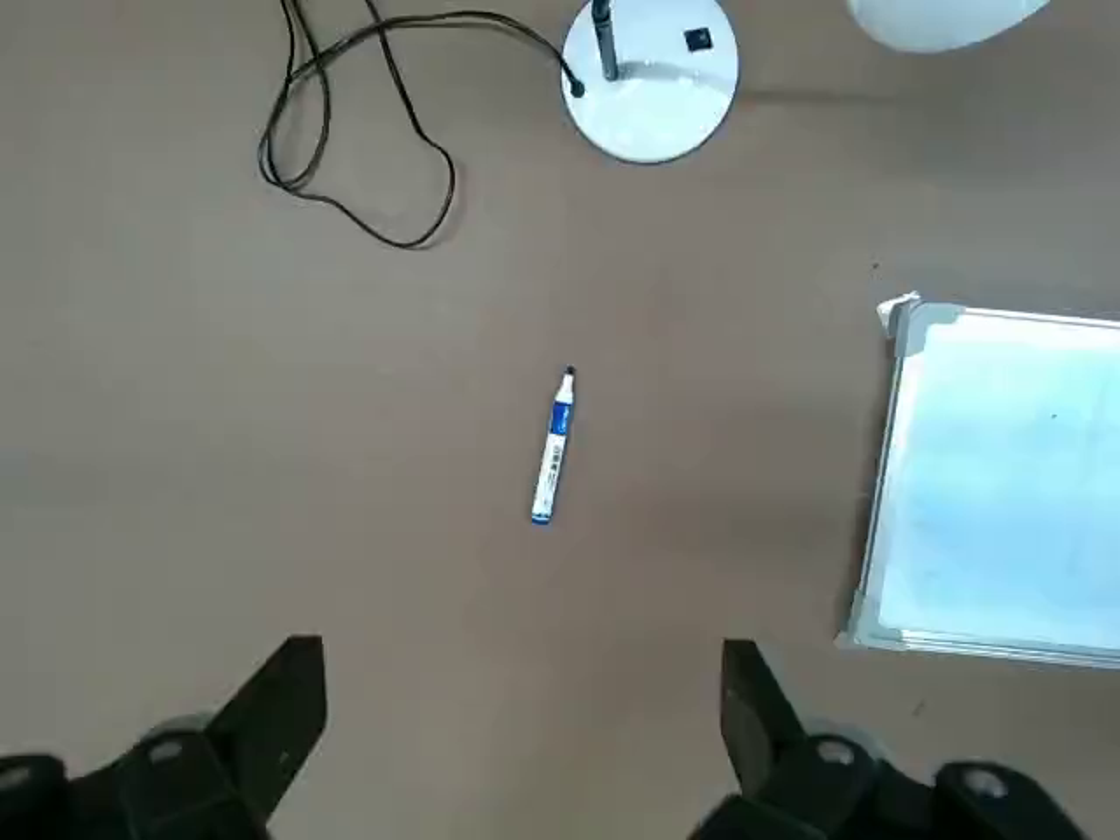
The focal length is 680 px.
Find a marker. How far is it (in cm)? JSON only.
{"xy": [555, 445], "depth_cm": 57.4}
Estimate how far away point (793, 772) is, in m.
0.092
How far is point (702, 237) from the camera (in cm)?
55.9
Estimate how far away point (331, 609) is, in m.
0.610
